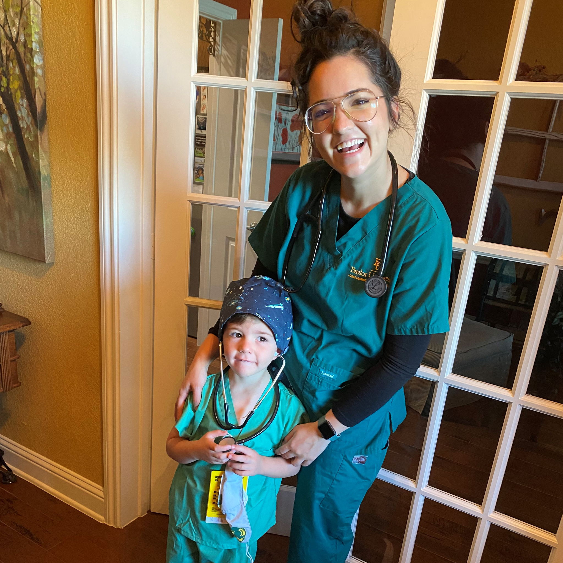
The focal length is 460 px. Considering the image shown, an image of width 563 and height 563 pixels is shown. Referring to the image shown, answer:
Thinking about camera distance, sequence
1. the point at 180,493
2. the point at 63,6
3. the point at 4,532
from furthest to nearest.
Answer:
the point at 4,532
the point at 63,6
the point at 180,493

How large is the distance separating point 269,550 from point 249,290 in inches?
45.1

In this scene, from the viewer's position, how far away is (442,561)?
1.45m

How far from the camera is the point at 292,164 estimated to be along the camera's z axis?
57.8 inches

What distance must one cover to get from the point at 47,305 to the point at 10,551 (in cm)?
85

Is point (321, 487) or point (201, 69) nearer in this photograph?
point (321, 487)

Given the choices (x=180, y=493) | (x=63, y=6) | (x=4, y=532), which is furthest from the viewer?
(x=4, y=532)

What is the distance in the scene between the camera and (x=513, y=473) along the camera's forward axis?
129 cm

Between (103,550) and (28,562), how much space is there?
23 cm

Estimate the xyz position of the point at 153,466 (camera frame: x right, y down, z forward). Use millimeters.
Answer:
(-493, 713, 1762)

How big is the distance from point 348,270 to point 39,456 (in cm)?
159

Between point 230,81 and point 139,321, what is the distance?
0.84 m

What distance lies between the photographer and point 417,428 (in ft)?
4.55

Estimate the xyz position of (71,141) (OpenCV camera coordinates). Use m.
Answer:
(-0.67, -0.45, 1.46)

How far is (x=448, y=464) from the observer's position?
137 centimetres

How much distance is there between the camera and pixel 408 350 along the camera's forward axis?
3.19 ft

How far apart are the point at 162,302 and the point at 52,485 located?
37.0 inches

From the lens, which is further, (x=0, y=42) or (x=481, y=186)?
(x=0, y=42)

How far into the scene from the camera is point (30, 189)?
5.16 feet

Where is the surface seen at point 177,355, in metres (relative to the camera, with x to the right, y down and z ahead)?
(-0.37, 0.26, 1.63)

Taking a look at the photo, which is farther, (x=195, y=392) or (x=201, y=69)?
(x=201, y=69)

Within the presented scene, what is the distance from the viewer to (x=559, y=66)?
3.45ft

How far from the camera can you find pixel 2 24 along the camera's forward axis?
1.47 meters
